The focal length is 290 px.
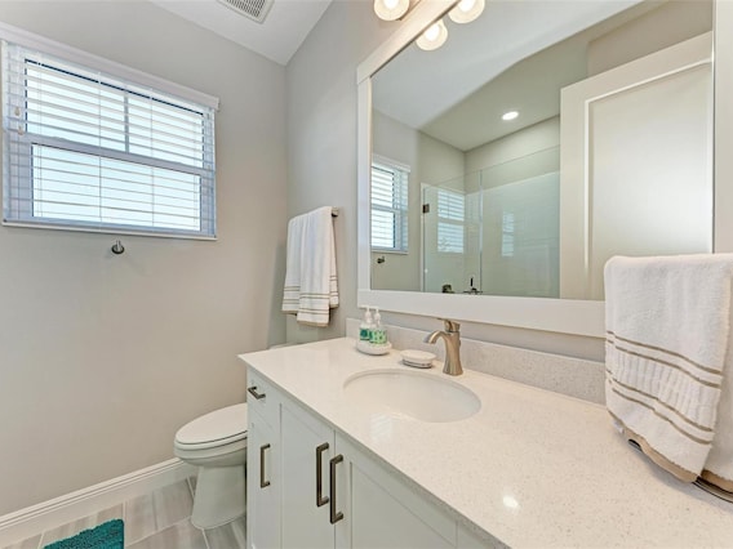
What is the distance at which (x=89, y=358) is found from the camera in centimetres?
139

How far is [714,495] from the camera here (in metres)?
0.43

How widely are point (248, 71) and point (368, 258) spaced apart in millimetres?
1530

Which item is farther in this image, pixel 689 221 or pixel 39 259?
pixel 39 259

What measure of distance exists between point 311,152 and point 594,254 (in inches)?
60.5

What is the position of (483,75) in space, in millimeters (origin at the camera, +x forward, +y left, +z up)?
(988, -384, 661)

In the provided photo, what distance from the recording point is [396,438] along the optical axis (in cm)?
58

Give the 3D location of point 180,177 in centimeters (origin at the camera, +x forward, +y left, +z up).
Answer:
(165, 107, 56)

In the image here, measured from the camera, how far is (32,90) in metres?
1.28

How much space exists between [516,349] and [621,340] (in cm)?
31

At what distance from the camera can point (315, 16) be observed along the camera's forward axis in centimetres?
166

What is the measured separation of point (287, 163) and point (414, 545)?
2062mm

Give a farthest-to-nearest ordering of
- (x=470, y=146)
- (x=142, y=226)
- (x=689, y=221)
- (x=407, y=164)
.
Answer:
(x=142, y=226) > (x=407, y=164) > (x=470, y=146) > (x=689, y=221)

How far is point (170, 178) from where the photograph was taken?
1.63 m

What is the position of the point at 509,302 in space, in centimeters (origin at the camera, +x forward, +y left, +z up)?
(88, -42, -8)

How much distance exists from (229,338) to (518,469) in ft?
5.59

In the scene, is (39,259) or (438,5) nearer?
(438,5)

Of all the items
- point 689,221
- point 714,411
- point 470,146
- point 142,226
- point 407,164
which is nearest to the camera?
point 714,411

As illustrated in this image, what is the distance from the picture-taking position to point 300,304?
1639 millimetres

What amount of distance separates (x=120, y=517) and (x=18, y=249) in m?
1.32

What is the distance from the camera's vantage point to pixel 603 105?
722mm

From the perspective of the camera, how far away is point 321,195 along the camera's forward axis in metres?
1.70

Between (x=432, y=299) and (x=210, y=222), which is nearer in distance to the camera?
(x=432, y=299)
